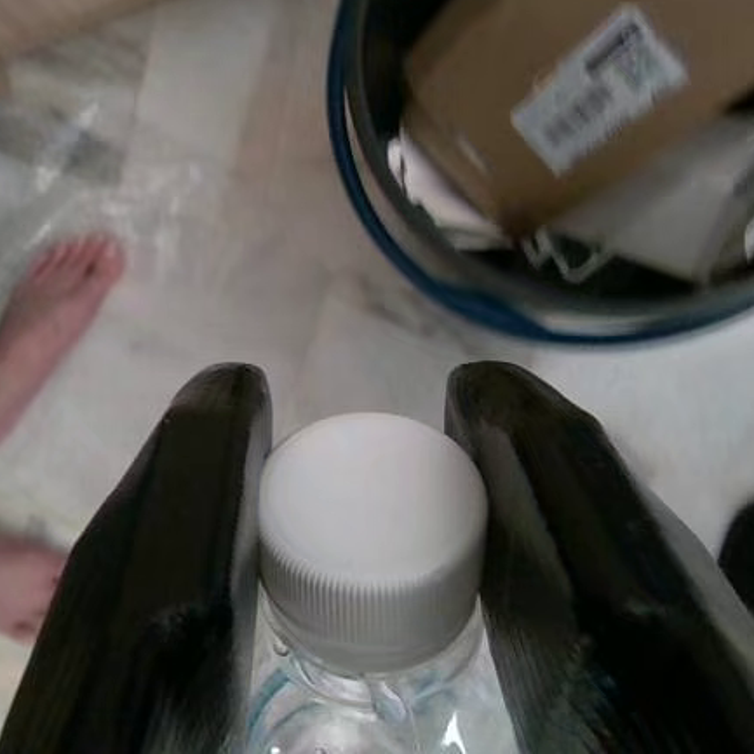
> Camera-to-white cap range? [millimeters] Roughly is fine. Answer in a sentence.
Its depth is about 80 mm.
> More than 10 mm wide: is that true of the white cap? Yes or no?
Yes.
